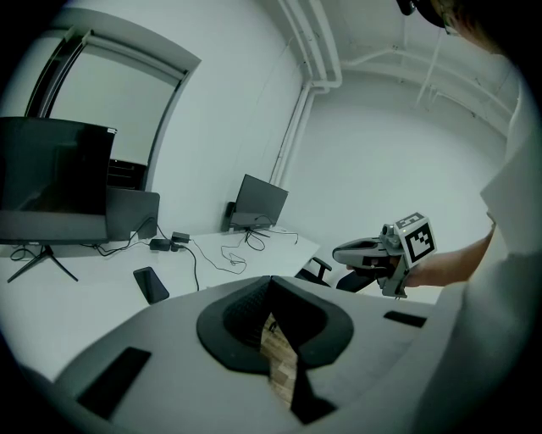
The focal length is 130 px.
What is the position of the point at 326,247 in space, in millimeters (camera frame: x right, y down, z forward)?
(668, 380, 1410)

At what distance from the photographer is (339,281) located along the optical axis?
1121 mm

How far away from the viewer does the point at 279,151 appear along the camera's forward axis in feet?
4.40

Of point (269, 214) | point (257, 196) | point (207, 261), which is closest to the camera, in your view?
point (207, 261)

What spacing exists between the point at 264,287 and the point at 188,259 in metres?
0.59

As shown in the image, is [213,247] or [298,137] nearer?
[213,247]

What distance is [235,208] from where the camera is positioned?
796mm

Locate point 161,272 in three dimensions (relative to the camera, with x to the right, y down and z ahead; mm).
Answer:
(-420, 221, 385)

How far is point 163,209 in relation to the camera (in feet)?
1.97

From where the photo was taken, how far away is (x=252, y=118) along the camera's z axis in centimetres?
88.5

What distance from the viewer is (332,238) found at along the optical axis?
4.535ft

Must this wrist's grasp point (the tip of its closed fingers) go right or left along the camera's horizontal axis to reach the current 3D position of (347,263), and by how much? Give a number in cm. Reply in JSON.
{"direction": "right", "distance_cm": 14.2}

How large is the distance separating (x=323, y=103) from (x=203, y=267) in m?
2.26

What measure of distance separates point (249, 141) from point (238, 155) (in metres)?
0.16

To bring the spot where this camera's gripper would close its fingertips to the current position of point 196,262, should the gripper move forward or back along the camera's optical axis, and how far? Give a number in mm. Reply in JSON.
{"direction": "forward", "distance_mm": 425}

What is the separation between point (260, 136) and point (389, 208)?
1.51m

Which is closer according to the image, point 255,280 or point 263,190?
point 255,280

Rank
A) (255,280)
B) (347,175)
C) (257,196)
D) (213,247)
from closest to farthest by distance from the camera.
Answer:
(255,280), (213,247), (257,196), (347,175)

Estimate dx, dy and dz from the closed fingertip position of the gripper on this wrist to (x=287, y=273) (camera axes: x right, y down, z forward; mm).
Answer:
(96, 284, 597)

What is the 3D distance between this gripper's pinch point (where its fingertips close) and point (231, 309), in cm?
5.8

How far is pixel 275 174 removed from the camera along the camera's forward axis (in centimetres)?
136.5

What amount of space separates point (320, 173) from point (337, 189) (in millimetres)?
280

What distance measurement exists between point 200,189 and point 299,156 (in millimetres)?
1293

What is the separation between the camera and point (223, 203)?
978mm

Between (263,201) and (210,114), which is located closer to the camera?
(210,114)

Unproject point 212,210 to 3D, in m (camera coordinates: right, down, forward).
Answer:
(-0.432, -0.038, 0.917)

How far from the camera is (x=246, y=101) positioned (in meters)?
0.77
